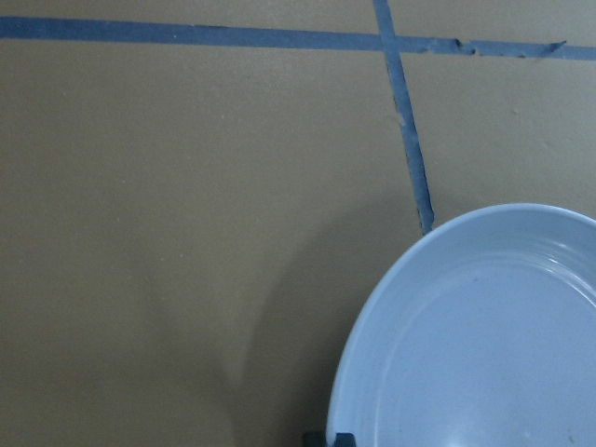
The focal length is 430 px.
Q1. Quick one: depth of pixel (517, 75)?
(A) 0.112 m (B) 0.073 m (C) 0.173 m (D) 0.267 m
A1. D

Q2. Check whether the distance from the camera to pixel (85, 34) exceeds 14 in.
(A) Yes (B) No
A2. B

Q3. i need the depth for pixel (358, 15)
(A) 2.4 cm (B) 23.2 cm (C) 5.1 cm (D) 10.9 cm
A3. B

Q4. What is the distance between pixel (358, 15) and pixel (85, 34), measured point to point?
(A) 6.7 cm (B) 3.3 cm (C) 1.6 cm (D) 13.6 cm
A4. D

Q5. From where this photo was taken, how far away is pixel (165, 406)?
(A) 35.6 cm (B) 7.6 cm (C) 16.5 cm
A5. C

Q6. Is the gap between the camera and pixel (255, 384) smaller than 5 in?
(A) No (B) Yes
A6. A

